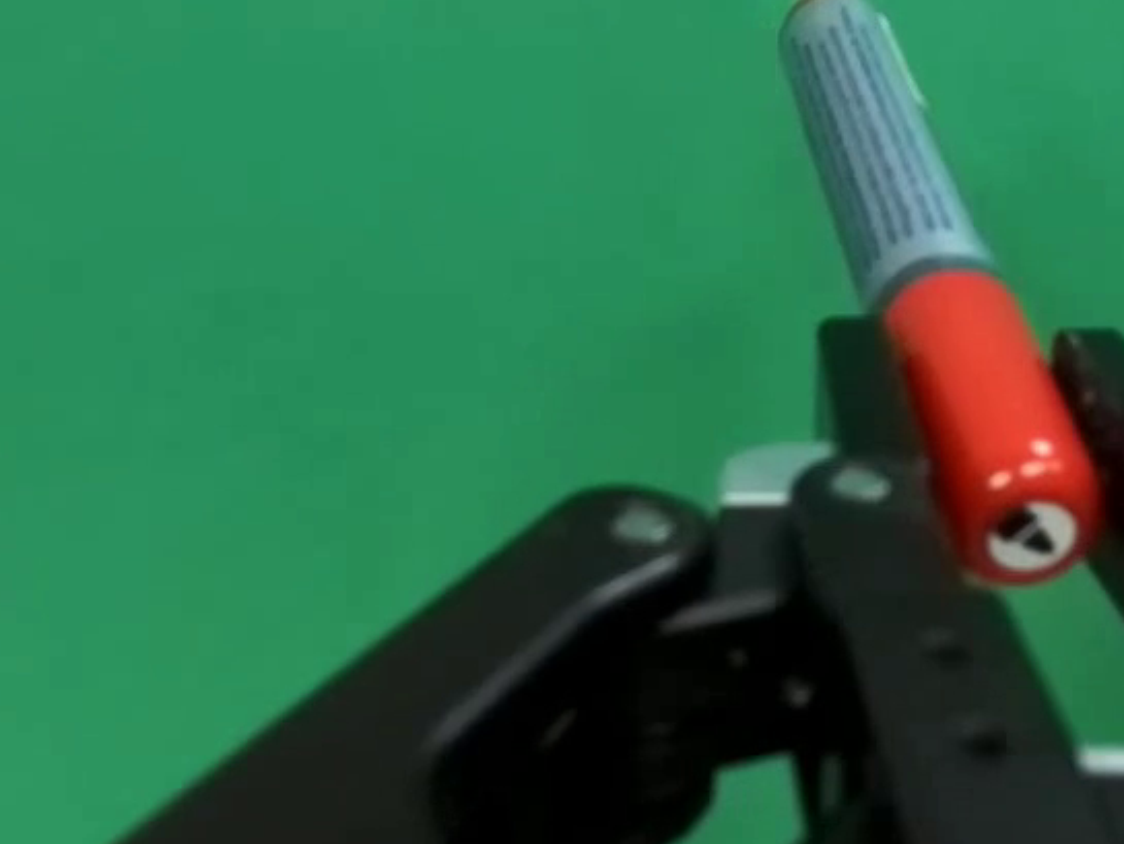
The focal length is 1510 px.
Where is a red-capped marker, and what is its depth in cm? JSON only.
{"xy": [1007, 452], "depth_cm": 14.6}
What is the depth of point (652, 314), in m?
0.332
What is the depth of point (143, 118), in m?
0.378
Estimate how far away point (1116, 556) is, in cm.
15.0
